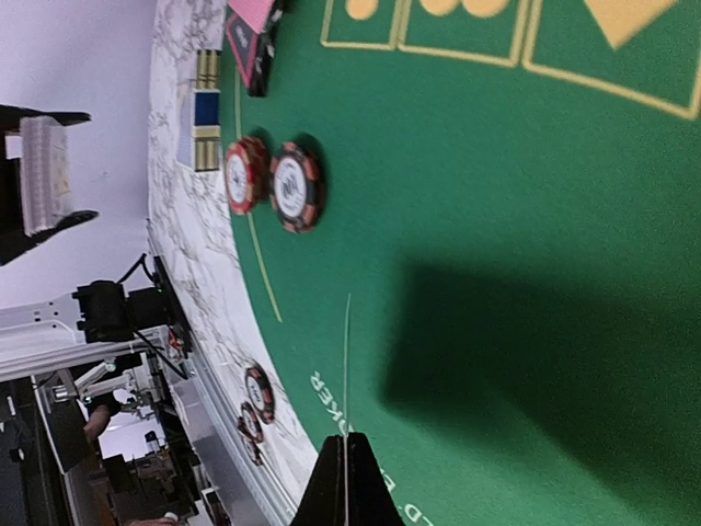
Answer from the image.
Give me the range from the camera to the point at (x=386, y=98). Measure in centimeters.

about 11.7 centimeters

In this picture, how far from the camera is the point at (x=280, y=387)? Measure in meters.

about 0.236 meters

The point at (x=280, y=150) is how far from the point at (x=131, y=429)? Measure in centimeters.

about 400.5 centimeters

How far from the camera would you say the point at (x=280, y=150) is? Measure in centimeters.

about 16.5 centimeters

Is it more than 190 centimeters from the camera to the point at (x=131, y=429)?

yes

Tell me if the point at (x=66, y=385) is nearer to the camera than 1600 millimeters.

yes

